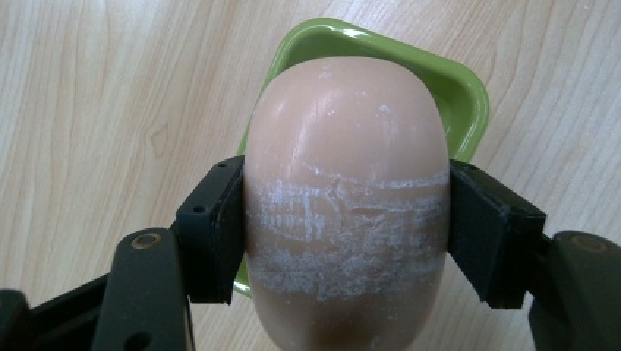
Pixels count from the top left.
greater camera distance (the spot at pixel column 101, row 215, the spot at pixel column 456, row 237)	the spot at pixel column 101, row 215
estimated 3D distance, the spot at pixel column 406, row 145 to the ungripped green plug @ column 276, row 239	not found
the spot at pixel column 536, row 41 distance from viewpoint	5.8 in
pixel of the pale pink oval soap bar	column 344, row 146
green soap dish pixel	column 456, row 88
